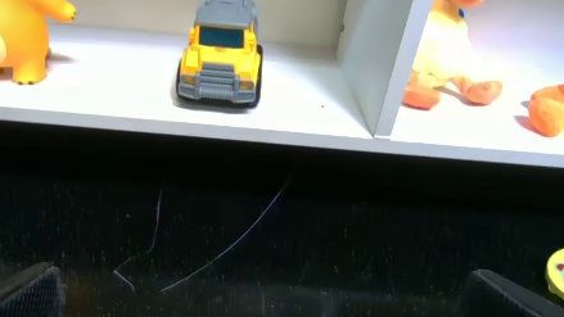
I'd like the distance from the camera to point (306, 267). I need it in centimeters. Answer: About 31.7 centimeters.
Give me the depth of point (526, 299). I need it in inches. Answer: Roughly 3.2 inches from the viewpoint.
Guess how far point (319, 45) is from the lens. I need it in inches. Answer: Its depth is about 18.5 inches.
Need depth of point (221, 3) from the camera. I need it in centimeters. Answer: Estimated at 32.6 centimeters.
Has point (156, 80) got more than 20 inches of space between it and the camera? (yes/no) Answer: no
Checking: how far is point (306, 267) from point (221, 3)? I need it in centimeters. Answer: The distance is about 21.5 centimeters.
